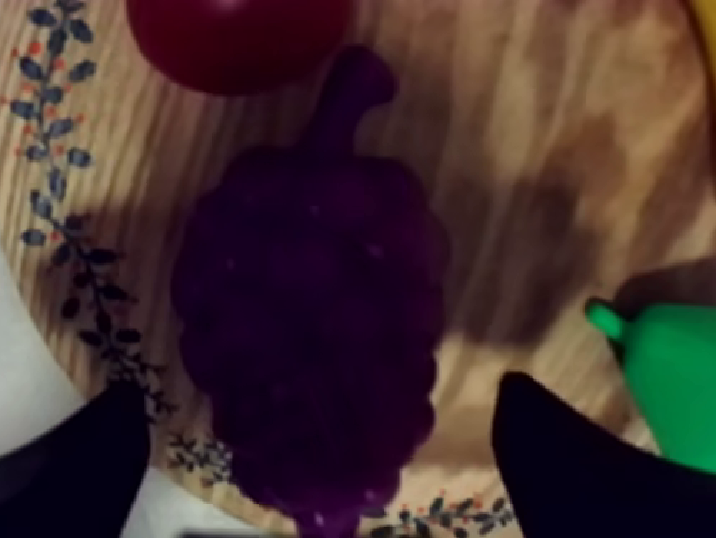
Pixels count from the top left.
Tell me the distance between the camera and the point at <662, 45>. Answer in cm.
11.9
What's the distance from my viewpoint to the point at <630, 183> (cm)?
13.3
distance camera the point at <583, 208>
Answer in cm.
13.5
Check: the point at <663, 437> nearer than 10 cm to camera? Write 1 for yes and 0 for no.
0
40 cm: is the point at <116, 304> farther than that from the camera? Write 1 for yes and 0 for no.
0
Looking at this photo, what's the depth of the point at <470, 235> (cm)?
13.8
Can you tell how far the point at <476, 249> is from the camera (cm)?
14.0
